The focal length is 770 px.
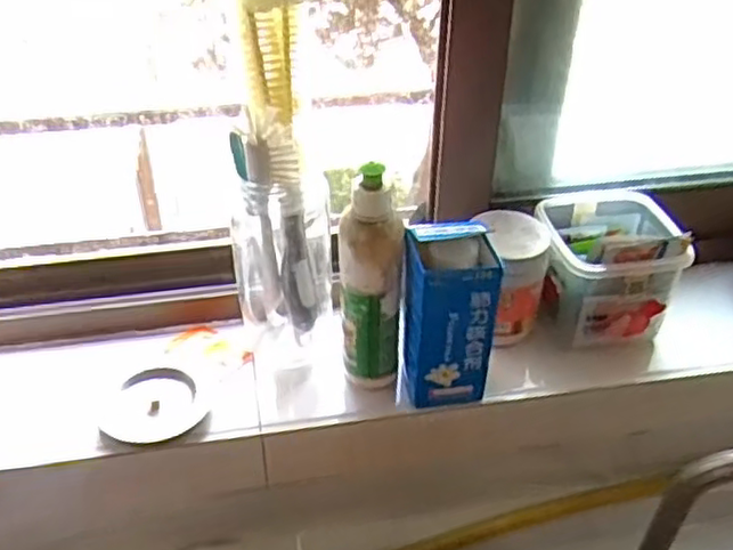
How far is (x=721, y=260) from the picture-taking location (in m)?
0.69

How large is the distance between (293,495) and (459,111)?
325 mm

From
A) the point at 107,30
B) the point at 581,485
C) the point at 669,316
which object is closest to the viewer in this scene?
the point at 107,30

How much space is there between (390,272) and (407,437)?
0.17m

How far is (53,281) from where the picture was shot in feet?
2.20

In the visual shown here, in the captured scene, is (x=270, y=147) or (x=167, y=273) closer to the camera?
(x=270, y=147)

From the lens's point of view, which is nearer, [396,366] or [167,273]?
[396,366]

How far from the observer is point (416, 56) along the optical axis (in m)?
0.60

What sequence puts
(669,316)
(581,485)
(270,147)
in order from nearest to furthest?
(270,147)
(581,485)
(669,316)

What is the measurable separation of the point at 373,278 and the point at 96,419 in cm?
22.5

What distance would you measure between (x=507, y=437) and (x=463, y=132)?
9.85 inches

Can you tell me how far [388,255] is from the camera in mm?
514

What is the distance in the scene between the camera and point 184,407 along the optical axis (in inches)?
22.08

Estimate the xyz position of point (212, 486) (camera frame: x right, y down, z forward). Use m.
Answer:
(-0.115, 0.158, 0.572)

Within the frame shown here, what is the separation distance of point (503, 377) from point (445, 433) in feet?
0.29

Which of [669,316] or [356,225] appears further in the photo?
[669,316]

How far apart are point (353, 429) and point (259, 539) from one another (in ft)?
0.38

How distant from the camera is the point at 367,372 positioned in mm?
567

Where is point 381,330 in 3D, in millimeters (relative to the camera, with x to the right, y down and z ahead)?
(11, 40, 549)

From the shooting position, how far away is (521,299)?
0.60m

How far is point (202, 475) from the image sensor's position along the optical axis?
57.0 cm

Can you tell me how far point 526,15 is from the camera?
1.862 ft

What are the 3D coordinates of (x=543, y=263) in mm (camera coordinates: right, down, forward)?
(136, -9, 590)
